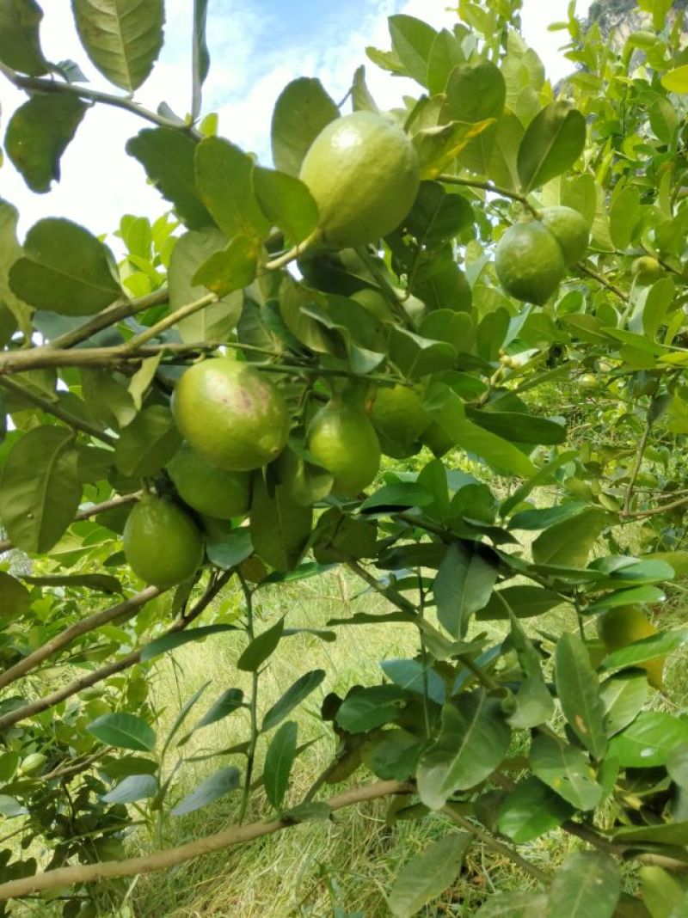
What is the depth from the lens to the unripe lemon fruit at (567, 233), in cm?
70.0
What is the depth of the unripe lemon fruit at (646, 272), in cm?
111.5
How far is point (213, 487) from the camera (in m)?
0.556
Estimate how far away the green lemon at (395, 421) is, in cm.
57.2
